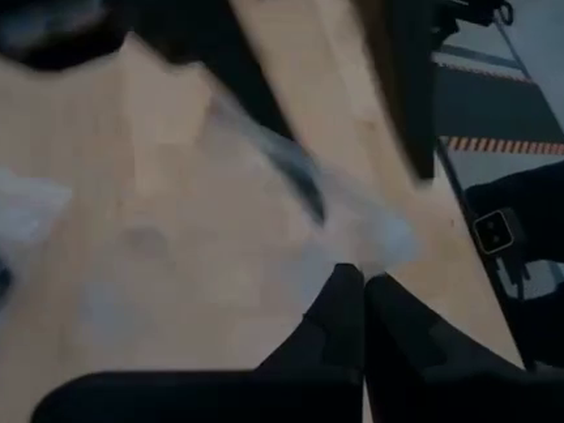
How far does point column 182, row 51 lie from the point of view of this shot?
roughly 13.2 centimeters
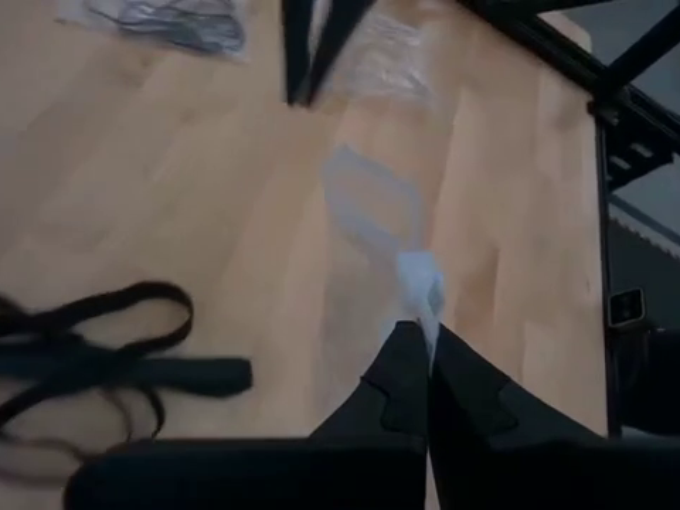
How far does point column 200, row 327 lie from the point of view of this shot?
roughly 34.7 centimeters
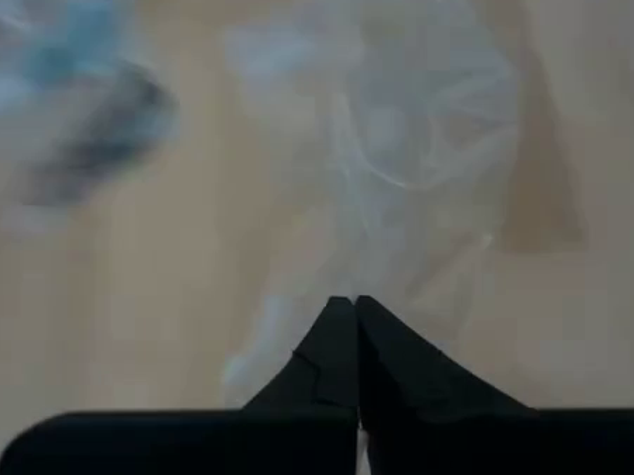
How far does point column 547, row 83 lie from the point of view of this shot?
roughly 26.3 centimeters
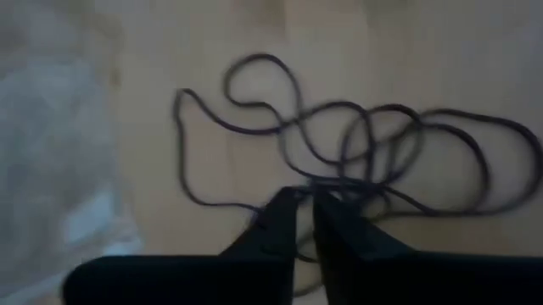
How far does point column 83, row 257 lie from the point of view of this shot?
roughly 18.0 centimeters
